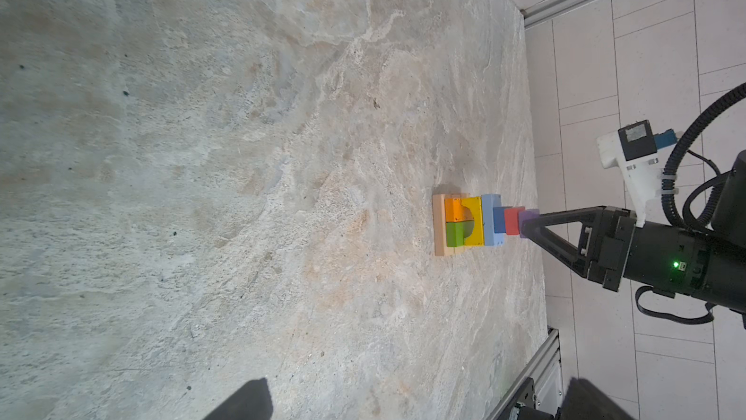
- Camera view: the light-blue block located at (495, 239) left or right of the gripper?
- Hmm, right.
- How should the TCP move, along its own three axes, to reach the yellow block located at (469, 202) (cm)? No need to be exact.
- In the gripper frame, the offset from the fingertips to the yellow block located at (469, 202) is 7 centimeters to the right, 8 centimeters down and 31 centimeters forward.
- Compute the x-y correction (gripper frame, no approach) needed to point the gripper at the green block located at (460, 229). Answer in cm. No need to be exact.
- The sideways and vertical offset from the gripper's axis to the green block located at (460, 229) is 6 centimeters to the right and 11 centimeters down.
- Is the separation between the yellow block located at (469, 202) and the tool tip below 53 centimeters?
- yes
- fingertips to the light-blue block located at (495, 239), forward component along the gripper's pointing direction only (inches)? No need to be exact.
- Around 11 inches to go.
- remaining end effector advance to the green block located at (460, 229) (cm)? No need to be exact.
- Roughly 29 centimeters ahead of the tips.
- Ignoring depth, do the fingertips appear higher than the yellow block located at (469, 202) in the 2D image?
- No.
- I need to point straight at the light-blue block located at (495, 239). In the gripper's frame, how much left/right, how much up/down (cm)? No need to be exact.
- The in-plane displacement from the gripper axis to the light-blue block located at (495, 239) amounts to 10 centimeters to the right and 11 centimeters down.
